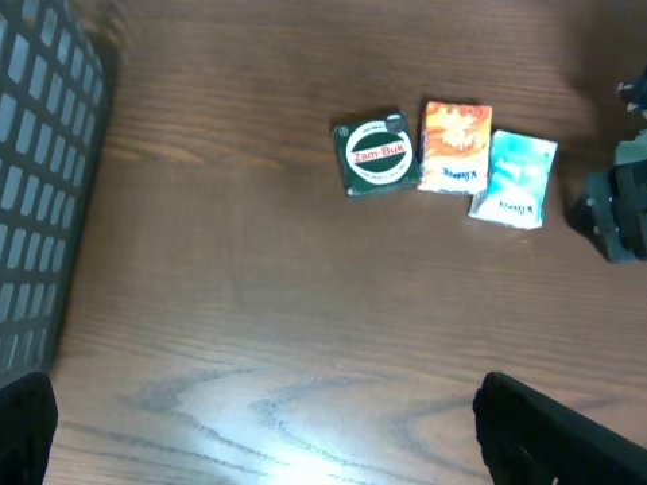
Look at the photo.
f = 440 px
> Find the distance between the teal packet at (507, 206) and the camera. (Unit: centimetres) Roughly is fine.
36 cm
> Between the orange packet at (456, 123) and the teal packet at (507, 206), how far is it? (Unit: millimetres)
81 mm
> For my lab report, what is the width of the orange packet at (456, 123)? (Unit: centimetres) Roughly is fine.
5 cm
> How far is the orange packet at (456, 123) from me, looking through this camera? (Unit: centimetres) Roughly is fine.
37 cm
